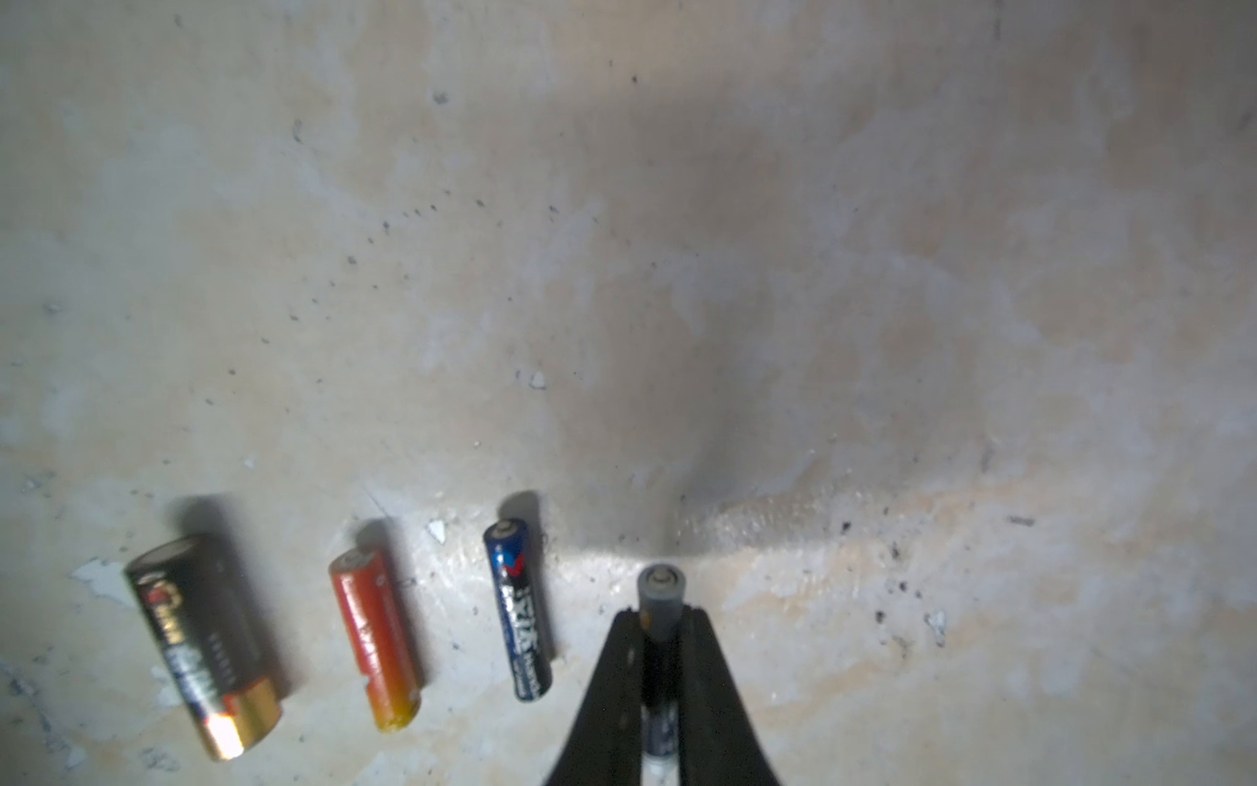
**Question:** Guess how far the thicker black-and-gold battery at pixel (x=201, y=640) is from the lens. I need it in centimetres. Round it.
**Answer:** about 10 cm

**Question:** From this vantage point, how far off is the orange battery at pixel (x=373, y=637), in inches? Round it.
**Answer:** about 4 in

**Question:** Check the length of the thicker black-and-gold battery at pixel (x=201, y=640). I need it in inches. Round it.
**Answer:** about 2 in

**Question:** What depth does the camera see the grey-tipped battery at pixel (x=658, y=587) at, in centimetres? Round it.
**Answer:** about 8 cm

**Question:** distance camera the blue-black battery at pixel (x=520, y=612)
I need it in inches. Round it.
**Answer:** about 4 in

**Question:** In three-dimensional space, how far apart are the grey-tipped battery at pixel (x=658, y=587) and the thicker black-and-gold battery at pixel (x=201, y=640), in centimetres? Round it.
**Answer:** about 10 cm

